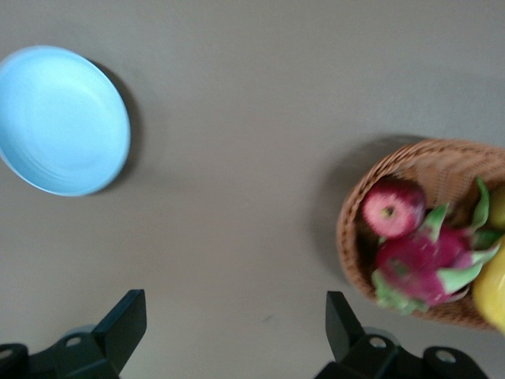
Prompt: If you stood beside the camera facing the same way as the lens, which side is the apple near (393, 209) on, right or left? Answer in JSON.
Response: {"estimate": "right"}

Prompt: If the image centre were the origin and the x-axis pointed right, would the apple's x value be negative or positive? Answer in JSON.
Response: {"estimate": "positive"}

